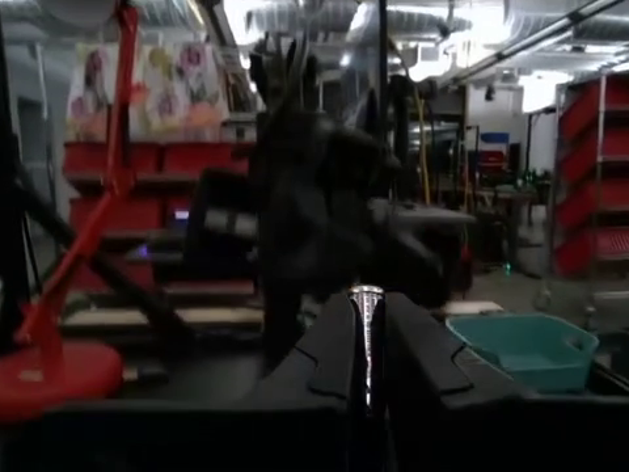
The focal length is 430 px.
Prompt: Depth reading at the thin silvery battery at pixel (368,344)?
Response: approx. 9 cm

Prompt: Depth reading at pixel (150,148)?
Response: approx. 237 cm

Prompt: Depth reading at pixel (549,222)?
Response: approx. 326 cm

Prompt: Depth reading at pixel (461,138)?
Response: approx. 500 cm

